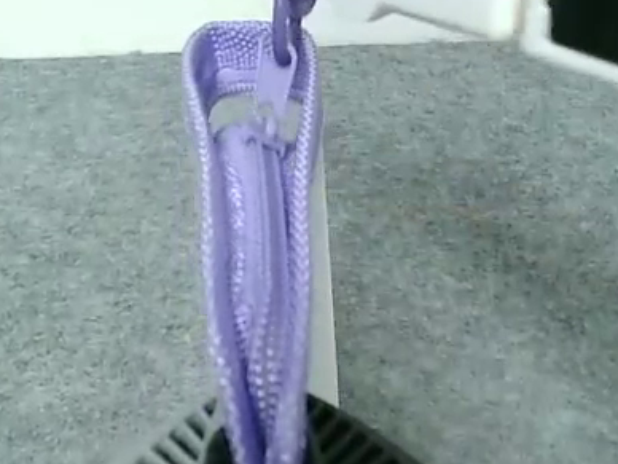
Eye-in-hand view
> Range to point (443, 369)? Roughly is fine.
14 inches
> what is distance of point (564, 418) to the camera
Roughly is fine.
13 inches
> How long would a straight line from point (535, 152) to point (564, 418) be? Roughly is fine.
7 inches
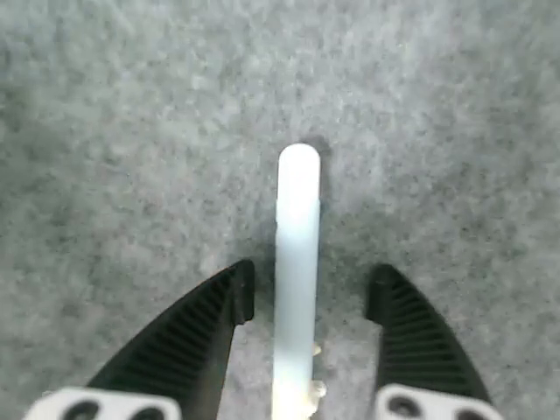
> Range to the white pen located at (297, 227)? Roughly is fine.
4 inches
> what is distance of point (335, 395) to the camera
Roughly is fine.
5 inches
> How long would a straight line from point (144, 318) to the white pen located at (297, 227) be? Roughly is fine.
2 inches
